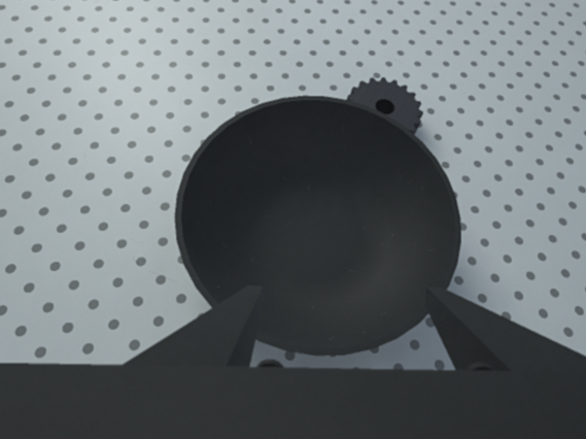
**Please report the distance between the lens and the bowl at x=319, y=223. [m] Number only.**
0.224

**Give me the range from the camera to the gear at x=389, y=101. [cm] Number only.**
25.1

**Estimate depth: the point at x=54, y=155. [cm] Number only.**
23.7

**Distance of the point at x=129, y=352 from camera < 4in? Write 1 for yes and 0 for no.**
0

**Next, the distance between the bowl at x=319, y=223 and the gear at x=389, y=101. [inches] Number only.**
3.7

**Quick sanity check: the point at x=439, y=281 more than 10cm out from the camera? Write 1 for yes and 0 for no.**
1

